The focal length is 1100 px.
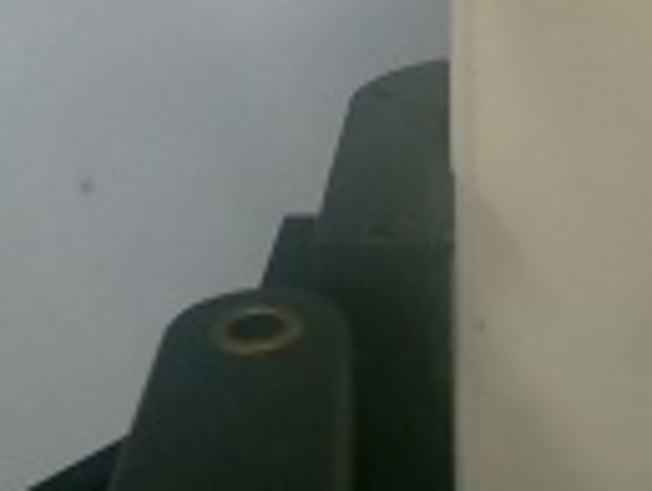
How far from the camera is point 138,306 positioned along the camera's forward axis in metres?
0.188

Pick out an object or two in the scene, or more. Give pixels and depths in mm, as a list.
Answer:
- brush [624,321]: 80 mm

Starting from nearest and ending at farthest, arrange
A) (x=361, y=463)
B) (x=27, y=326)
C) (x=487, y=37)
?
(x=361, y=463) → (x=487, y=37) → (x=27, y=326)

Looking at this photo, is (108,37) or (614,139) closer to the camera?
(614,139)

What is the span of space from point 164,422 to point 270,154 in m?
0.131

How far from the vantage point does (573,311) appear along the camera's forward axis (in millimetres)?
81

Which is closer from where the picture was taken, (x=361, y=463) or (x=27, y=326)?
(x=361, y=463)

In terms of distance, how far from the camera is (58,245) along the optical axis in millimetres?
196

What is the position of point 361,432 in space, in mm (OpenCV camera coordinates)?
(3, 12, 75)

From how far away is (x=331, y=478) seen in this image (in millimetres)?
63

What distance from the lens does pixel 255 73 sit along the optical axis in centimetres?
20.6

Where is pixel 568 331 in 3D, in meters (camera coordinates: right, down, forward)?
(0.018, 0.006, 0.081)

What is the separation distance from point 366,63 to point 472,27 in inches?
4.38

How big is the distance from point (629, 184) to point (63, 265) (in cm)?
12.8

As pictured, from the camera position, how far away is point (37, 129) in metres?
0.207

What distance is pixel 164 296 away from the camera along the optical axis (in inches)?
7.42

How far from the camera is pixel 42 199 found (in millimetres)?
200
